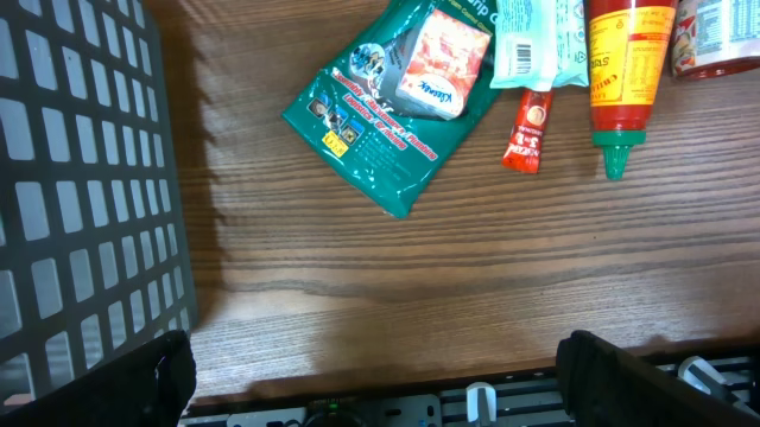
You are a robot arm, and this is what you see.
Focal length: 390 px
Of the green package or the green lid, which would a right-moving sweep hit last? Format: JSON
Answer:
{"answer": "the green lid"}
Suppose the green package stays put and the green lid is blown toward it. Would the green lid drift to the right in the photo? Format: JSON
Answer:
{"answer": "no"}
